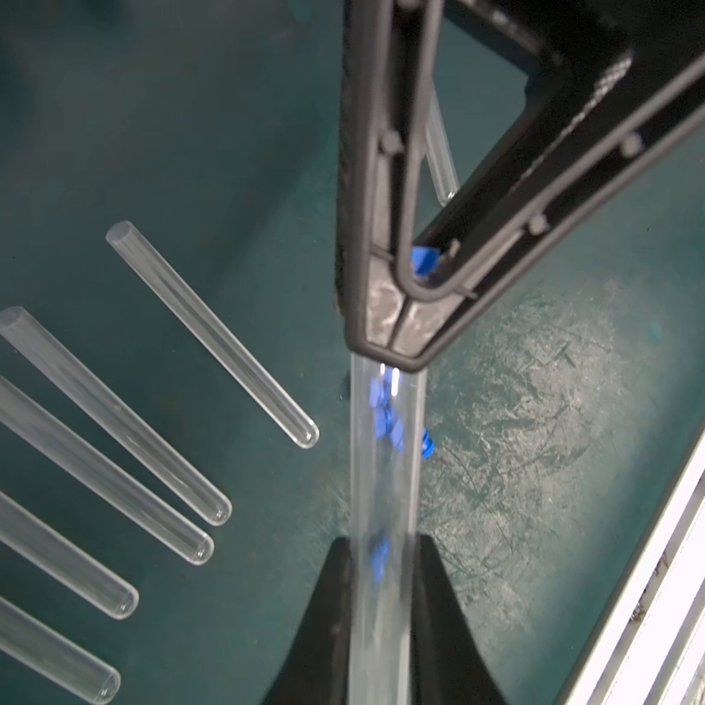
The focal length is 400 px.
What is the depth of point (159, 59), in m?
0.224
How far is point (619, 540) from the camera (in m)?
0.232
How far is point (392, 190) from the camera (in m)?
0.063
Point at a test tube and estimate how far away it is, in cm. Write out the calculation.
Pixel: (130, 243)
Opposite edges: (113, 225), (314, 444)
Size in pixels = sqrt((314 - 113)**2 + (444 - 225)**2) = 297 px
True size ~ 15.6 cm
Depth = focal length * true size / size in pixels = 400 * 15.6 / 297 = 21.0 cm
